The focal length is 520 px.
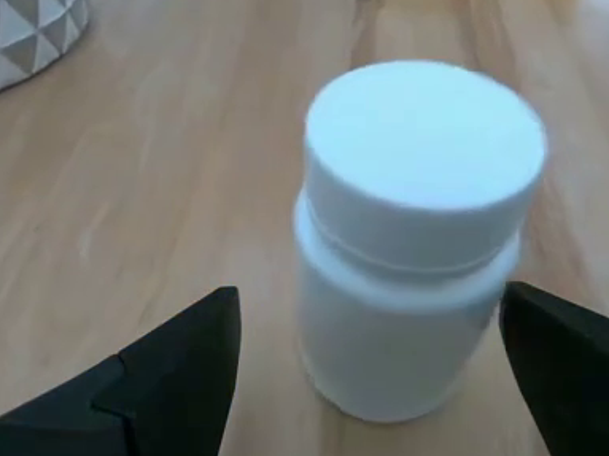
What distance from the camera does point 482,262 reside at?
0.083 metres

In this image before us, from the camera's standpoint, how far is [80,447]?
5.1cm

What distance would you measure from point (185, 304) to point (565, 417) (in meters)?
0.101

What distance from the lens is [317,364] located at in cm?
12.1

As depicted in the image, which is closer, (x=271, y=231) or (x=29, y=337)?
(x=29, y=337)

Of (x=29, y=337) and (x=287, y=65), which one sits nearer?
(x=29, y=337)

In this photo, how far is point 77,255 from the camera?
160 mm

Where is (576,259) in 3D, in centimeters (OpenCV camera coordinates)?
(8.6, 1.0, 16.1)

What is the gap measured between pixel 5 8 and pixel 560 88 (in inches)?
9.00

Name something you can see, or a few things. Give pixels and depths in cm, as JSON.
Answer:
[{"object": "bottle", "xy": [366, 340], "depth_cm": 9.8}]

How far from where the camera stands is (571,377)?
8.1 centimetres

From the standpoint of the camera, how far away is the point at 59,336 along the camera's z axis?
14.1 cm

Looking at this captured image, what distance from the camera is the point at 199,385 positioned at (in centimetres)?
8.2

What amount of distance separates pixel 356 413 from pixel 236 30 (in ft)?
0.653

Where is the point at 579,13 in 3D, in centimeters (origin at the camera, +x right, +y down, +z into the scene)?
(15.3, -12.0, 27.7)

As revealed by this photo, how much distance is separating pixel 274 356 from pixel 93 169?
0.100 m

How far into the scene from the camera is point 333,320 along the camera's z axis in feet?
0.327

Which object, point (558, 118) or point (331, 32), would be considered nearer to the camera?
point (558, 118)
